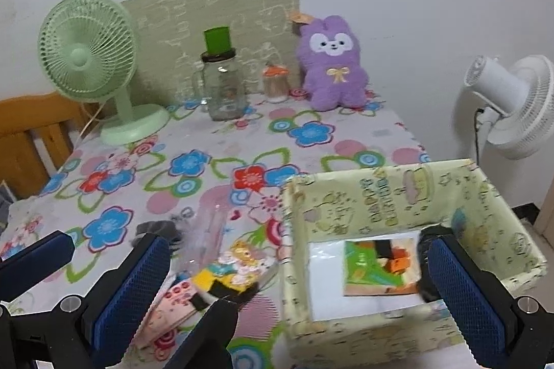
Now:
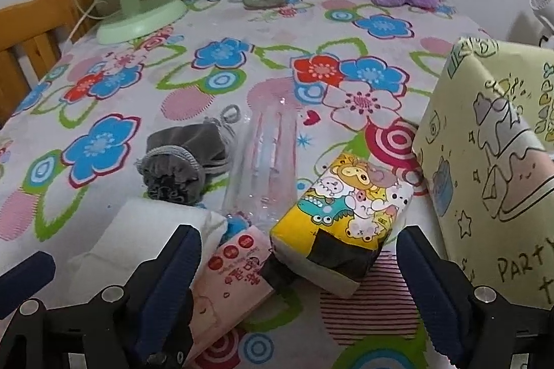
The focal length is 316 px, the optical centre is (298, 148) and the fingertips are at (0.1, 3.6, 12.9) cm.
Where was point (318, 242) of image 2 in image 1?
[213, 285]
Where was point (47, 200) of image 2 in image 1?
[74, 259]
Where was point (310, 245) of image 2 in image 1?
[209, 287]
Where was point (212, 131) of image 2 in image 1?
[171, 225]
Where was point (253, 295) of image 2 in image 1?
[185, 311]
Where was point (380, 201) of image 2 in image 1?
[253, 266]
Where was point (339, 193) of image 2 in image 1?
[230, 262]
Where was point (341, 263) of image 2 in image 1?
[226, 296]
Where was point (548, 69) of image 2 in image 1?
[365, 182]
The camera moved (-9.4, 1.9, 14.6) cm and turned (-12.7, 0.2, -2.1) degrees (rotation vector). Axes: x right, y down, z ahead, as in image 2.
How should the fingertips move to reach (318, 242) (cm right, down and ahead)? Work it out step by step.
Same point in image 1: (213, 285)
Lens distortion: too large to triangulate
Depth ≈ 14.6 cm
Right of the camera ≈ 1.0 cm
Down from the camera ≈ 4.5 cm
Offset = (right, down, depth) - fingertips = (1.0, 4.5, 14.6) - (0.1, 3.6, 12.9) = (0.9, 0.9, 1.7) cm
Is that point where the fingertips would close? maybe
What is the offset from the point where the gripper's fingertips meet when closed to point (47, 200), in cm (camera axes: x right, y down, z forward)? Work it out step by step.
Same point in image 1: (74, 259)
Lens distortion: too large to triangulate
Depth ≈ 19.9 cm
Right of the camera ≈ -20.9 cm
Down from the camera ≈ 4.4 cm
Offset = (right, down, depth) - fingertips = (-20.9, 4.4, 19.9) - (0.1, 3.6, 12.9) = (-21.0, 0.8, 7.0) cm
Is that point where the fingertips would close? no
